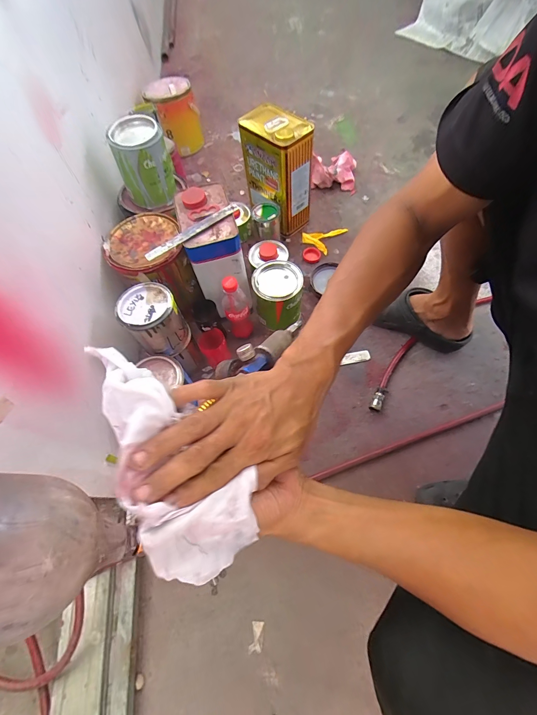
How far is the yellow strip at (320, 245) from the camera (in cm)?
84.8
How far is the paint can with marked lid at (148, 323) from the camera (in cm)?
58.4
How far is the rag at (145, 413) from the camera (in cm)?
26.1
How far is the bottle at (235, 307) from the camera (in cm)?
66.6
